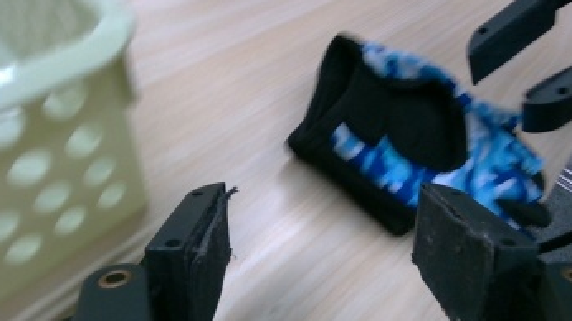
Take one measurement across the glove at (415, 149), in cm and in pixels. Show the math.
Real size ≈ 12.3 cm
Edge pixels: (314, 92), (546, 223)
Size in pixels = √((546 − 314)² + (223 − 92)²) = 266 px
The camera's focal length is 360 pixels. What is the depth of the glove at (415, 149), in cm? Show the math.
Distance from the camera = focal length × real size / size in pixels = 360 × 12.3 / 266 = 16.6 cm
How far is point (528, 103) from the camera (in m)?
0.126
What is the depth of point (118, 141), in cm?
11.1
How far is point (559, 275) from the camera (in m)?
0.060
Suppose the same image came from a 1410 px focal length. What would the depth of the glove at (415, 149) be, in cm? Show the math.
Distance from the camera = focal length × real size / size in pixels = 1410 × 12.3 / 266 = 65.2 cm
